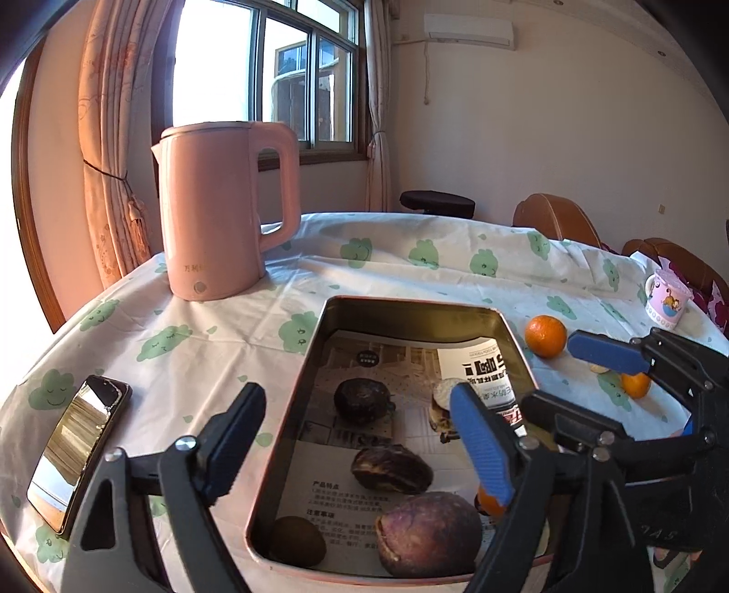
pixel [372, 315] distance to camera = 9.4 in
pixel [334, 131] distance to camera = 71.5 in
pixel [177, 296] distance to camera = 12.2 in
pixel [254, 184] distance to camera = 11.7 in
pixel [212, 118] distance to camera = 35.5 in
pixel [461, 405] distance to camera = 4.0 in
